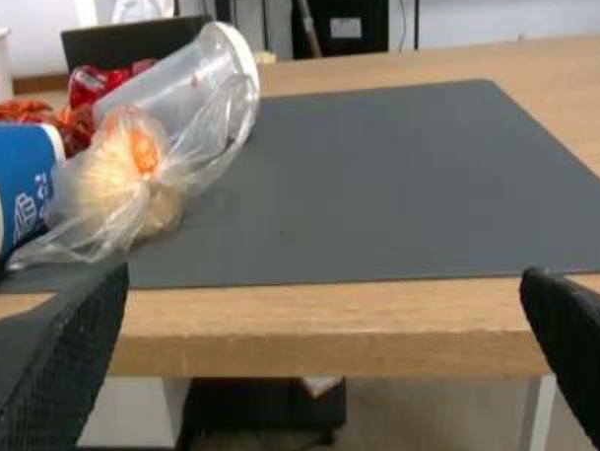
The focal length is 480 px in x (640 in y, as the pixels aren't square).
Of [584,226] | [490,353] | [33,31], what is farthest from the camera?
[33,31]

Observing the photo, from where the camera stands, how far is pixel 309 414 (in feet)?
3.757

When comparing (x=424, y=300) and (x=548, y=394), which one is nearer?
(x=424, y=300)

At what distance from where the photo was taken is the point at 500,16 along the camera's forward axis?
269.6cm

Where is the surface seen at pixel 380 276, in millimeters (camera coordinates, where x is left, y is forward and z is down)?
(-41, 249, 21)

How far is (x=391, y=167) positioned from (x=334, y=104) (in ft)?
0.621

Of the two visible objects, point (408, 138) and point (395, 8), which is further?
point (395, 8)

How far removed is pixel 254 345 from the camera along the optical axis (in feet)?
0.733

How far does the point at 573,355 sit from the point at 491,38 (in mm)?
2924

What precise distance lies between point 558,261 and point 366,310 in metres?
0.101

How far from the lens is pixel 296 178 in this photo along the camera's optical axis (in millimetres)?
377

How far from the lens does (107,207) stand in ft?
0.954

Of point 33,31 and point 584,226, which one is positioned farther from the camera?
point 33,31

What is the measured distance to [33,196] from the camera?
0.308 m

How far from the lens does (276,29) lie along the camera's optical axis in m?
2.383

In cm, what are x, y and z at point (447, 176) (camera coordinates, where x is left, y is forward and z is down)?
(-10.5, 34.6, -2.6)

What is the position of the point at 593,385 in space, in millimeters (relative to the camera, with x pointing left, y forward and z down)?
(-58, 96, 24)

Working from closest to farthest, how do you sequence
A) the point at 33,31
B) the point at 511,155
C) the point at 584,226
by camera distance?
the point at 584,226 < the point at 511,155 < the point at 33,31

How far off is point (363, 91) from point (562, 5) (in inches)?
101.79

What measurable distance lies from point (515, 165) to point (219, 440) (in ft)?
3.369

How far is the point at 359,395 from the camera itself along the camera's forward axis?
4.248 ft

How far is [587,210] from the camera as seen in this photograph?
0.921ft

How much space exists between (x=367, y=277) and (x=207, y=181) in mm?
123
